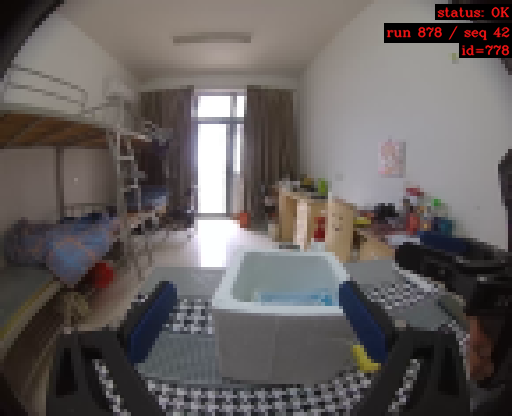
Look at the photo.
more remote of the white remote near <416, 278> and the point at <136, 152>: The point at <136, 152>.
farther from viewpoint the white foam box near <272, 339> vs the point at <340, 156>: The point at <340, 156>.
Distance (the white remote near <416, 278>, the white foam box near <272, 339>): 0.567 m.
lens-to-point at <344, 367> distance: 0.247 m.
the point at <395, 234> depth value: 0.961 m.
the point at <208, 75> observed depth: 3.200 m.
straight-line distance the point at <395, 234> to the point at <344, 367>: 0.992 m.
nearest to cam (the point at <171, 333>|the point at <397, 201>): The point at <171, 333>.
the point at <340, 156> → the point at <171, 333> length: 2.537 m.
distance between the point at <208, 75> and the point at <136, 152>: 2.234 m.
